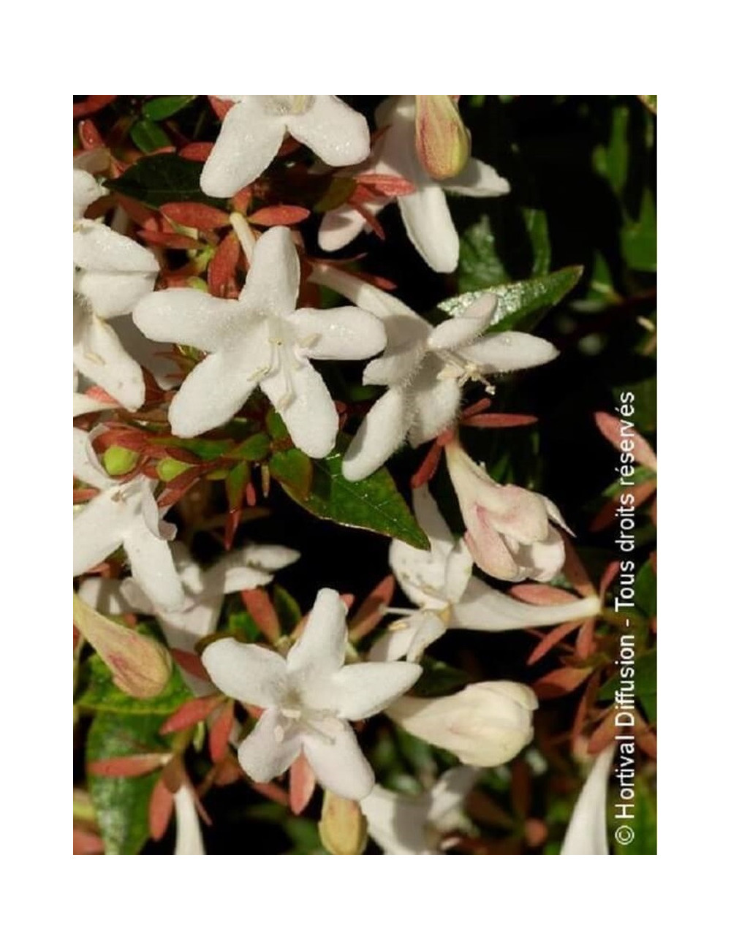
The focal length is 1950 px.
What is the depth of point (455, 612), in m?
0.174
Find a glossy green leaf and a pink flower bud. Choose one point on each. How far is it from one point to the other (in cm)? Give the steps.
Glossy green leaf: at (347, 496), depth ≈ 15.8 cm
Pink flower bud: at (506, 523), depth ≈ 16.0 cm
Difference in the image plane ≈ 1.3 cm
Depth difference = 16.0 − 15.8 = 0.2 cm
Total distance = √(difference in the image plane² + depth difference²) = √(1.3² + 0.2²) = 1.3 cm
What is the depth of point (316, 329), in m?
0.155
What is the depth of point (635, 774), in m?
0.181
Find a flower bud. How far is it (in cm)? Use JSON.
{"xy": [471, 720], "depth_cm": 16.8}
